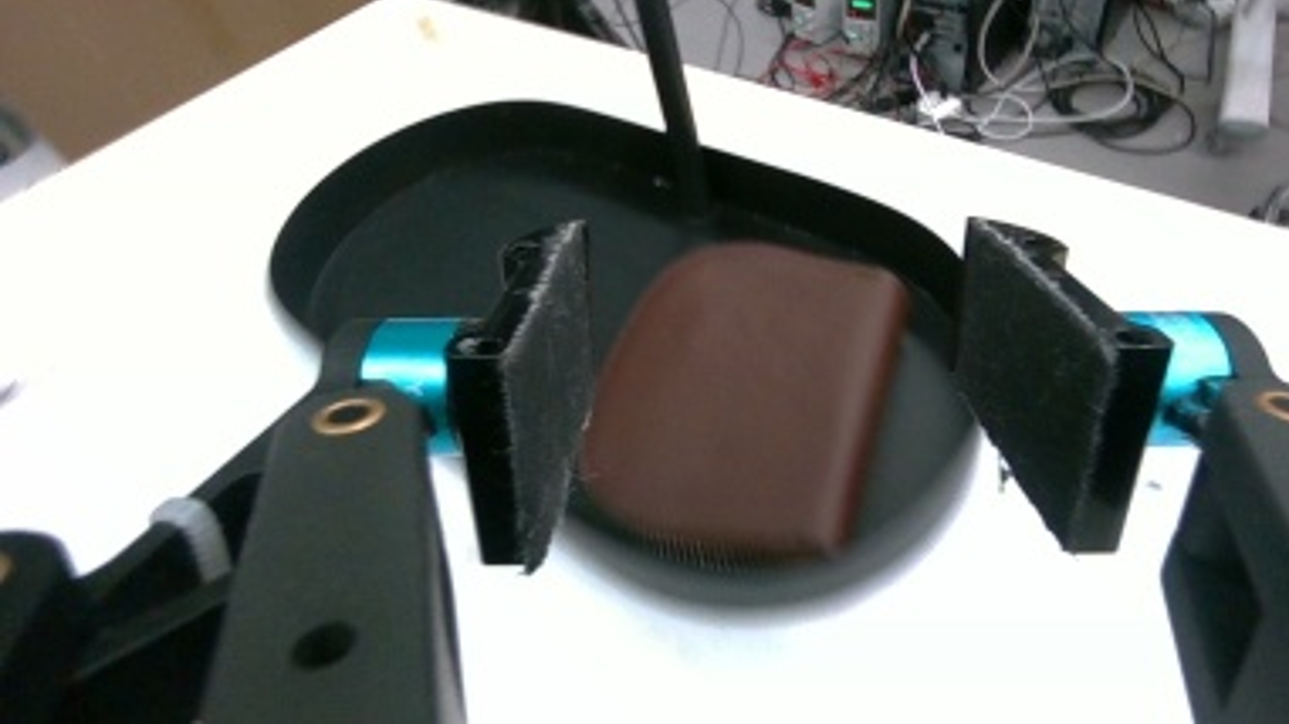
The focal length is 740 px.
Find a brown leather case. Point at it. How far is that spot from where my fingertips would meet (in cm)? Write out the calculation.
Where the fingertips would meet: pixel (774, 360), depth ≈ 11.2 cm
Brown leather case: pixel (745, 377), depth ≈ 22.1 cm
Forward = object depth − fingertip depth = 22.1 − 11.2 = 10.9 cm
Right of the fingertips ≈ 0.0 cm
Down from the fingertips ≈ 1.1 cm
Total distance = √(forward² + right² + down²) = √(10.9² + 0.0² + 1.1²) = 11.0 cm
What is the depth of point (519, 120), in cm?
35.8
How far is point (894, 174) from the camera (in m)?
0.33
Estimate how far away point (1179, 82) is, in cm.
136.5
